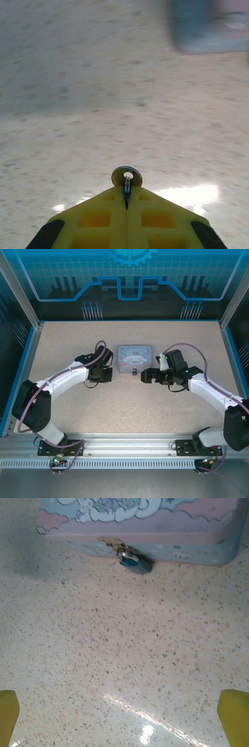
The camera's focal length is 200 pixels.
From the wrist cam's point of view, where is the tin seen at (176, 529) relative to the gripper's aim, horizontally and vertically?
In its own frame, the gripper should go toward the tin seen at (176, 529) by 3.6 cm right and 7.0 cm up.
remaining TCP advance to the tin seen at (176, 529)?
In the pointing direction, the distance still to close between the jaws and the tin seen at (176, 529) is 6.8 cm.
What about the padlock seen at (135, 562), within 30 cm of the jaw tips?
Yes.
